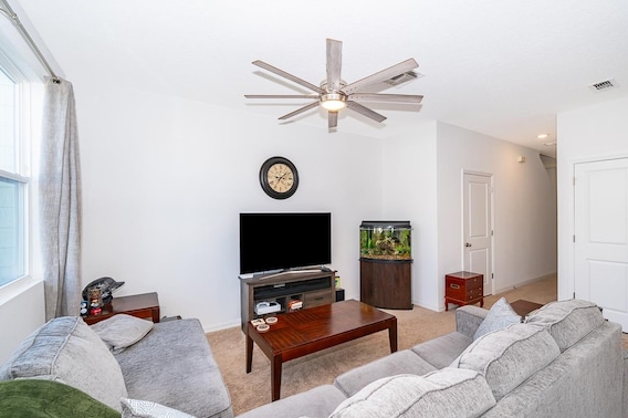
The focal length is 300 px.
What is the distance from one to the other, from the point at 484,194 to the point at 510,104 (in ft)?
5.45

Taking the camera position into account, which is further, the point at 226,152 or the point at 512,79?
the point at 226,152

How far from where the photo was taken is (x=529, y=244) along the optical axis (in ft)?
17.8

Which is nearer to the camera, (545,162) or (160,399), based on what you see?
(160,399)

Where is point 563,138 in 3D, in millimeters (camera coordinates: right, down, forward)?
(3189, -895, 3678)

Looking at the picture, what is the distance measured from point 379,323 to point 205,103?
2.99 m

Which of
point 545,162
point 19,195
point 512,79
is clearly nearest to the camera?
point 19,195

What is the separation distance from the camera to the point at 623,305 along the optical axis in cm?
317

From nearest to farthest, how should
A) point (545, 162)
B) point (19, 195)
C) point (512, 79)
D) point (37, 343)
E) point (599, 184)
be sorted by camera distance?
point (37, 343) < point (19, 195) < point (512, 79) < point (599, 184) < point (545, 162)

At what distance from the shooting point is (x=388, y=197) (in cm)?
481

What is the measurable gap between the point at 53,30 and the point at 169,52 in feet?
2.37

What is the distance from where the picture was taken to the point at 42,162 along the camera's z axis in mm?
2243

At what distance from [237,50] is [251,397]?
2641mm

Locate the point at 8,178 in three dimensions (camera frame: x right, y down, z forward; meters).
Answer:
(-2.07, -0.20, 2.09)

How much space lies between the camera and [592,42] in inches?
85.0

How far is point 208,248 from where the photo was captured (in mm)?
3479

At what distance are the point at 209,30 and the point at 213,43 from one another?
163 millimetres

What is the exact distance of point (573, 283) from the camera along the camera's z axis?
11.7 ft

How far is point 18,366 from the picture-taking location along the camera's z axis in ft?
3.54

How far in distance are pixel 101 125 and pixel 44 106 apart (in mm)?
713

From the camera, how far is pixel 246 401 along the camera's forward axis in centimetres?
215

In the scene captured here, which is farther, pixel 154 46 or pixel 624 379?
pixel 154 46

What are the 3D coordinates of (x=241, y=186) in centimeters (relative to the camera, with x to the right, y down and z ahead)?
(-88, -28, 368)
